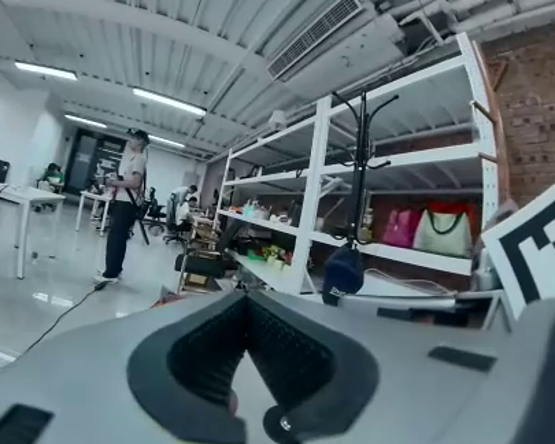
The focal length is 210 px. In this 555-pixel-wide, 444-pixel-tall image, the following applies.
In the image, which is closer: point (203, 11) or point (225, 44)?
point (203, 11)

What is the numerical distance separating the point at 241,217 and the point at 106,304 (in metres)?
1.625

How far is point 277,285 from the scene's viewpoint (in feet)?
5.150

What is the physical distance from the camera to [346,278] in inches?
31.86

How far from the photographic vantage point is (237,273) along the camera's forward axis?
8.710ft

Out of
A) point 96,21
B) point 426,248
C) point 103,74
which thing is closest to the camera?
point 426,248

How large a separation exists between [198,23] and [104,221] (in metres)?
3.760

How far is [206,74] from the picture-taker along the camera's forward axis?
245.3cm

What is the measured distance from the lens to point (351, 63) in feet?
5.210

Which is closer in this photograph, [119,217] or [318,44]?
[318,44]

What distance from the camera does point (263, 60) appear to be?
2.038 m

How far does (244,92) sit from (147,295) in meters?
3.176

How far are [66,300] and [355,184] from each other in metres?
2.276

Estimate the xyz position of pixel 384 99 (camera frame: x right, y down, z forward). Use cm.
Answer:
(66.7, -70.2, 106.3)

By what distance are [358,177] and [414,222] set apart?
1.344 feet

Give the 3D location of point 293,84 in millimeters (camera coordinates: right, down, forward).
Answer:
(235, -1561, 2065)

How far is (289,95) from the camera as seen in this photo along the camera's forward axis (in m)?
2.821

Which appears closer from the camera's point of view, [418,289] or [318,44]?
[418,289]

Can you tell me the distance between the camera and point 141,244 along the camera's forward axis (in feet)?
12.057

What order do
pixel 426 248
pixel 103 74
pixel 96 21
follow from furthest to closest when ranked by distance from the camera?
1. pixel 103 74
2. pixel 96 21
3. pixel 426 248

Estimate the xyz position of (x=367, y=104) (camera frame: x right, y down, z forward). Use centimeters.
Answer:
(60.2, -72.0, 116.1)

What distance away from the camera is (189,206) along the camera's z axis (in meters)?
4.432

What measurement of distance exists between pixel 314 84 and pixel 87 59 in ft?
11.926
